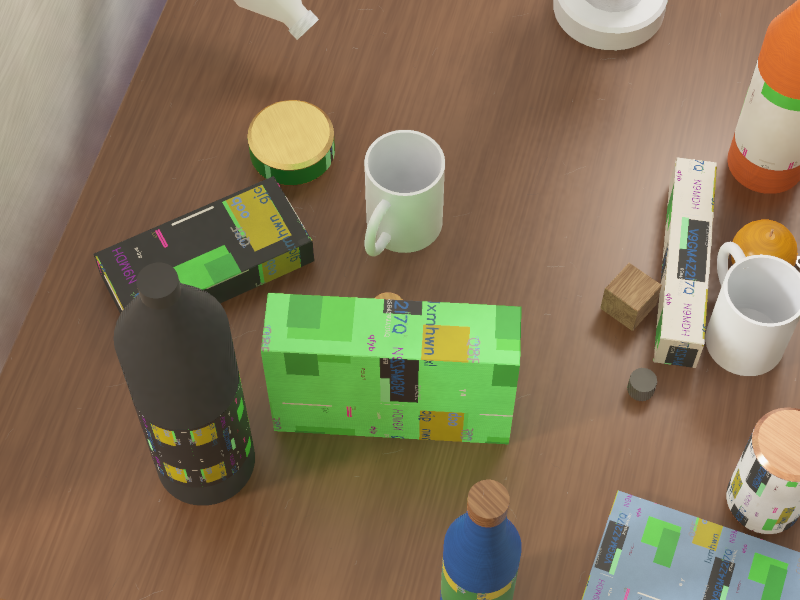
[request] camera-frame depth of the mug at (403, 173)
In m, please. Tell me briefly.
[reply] It's 1.47 m away.
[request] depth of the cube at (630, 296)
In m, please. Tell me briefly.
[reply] It's 1.40 m away.
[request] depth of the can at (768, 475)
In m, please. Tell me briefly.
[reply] It's 1.23 m away.
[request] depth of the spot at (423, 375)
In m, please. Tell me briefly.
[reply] It's 1.26 m away.
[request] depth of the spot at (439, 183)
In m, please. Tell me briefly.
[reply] It's 1.40 m away.
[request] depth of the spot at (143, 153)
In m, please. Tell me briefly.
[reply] It's 1.52 m away.
